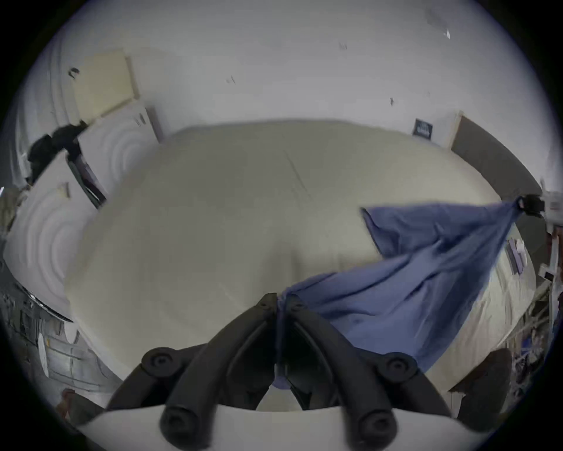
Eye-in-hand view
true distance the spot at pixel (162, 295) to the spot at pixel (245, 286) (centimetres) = 16.1
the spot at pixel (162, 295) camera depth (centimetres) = 23.4
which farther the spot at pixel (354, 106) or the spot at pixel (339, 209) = spot at pixel (354, 106)
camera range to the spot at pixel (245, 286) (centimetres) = 24.8
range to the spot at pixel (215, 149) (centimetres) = 57.2
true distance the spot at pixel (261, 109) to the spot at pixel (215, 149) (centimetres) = 48.4
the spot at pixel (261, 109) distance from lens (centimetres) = 82.6
